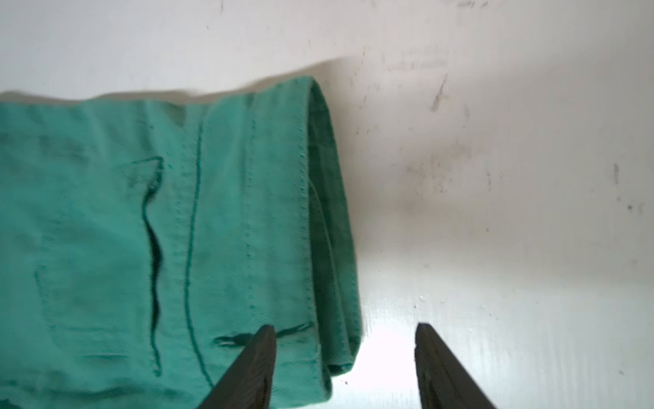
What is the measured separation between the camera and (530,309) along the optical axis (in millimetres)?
139

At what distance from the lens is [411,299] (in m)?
0.157

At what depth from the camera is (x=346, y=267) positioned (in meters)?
0.161

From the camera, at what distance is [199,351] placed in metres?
0.155

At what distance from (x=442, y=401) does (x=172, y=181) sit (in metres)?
0.169

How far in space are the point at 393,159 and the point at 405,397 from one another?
134mm

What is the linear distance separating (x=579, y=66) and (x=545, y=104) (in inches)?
1.00

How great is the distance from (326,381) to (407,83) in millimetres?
167

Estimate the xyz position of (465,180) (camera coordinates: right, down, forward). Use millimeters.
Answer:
(81, -13, 147)

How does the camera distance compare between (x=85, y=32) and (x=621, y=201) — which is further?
(x=85, y=32)

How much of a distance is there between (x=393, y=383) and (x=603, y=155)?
0.548ft

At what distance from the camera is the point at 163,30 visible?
0.688ft

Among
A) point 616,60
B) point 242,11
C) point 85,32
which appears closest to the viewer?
point 616,60

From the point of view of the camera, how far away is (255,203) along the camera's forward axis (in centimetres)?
14.2

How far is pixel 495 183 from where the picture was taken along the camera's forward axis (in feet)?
0.469

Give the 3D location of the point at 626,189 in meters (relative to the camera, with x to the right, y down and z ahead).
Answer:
(0.155, -0.007, 0.125)

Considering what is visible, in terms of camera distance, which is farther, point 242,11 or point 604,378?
point 242,11

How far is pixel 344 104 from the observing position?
16.7 centimetres

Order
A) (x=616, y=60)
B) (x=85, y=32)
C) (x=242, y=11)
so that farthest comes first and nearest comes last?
(x=85, y=32) → (x=242, y=11) → (x=616, y=60)

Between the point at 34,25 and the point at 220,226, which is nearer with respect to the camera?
the point at 220,226

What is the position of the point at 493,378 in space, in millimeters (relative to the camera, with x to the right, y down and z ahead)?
(93, 90, 144)

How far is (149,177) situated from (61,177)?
9.4cm

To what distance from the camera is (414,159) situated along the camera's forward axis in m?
0.155
